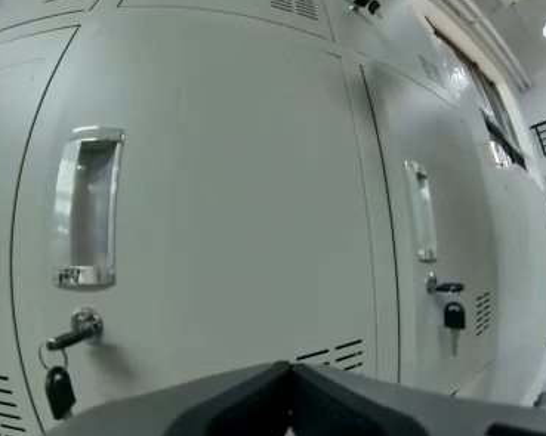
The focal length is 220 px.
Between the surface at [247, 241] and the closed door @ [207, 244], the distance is 2.8 cm.
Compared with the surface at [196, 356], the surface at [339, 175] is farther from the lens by 7.3 cm.
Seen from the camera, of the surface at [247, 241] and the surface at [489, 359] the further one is the surface at [489, 359].
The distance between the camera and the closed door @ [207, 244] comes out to 14.7 cm.
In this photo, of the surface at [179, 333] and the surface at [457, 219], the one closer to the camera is the surface at [179, 333].
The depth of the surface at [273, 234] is 16.3 cm.
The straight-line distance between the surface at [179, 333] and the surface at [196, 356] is 1.9 cm.
